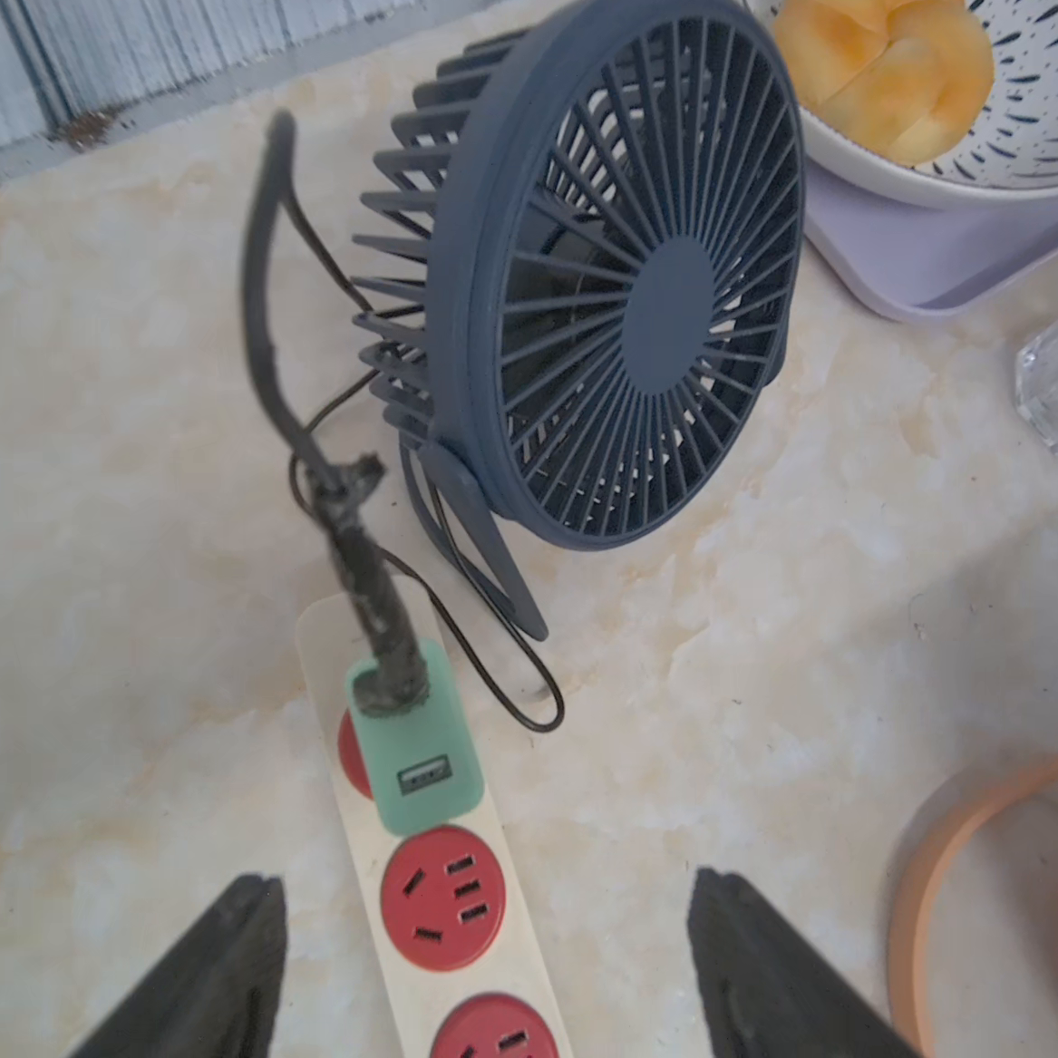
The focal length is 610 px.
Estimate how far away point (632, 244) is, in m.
0.14
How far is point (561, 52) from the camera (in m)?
0.12
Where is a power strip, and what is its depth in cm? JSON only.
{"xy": [476, 1006], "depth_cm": 18.5}
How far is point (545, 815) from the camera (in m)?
0.21
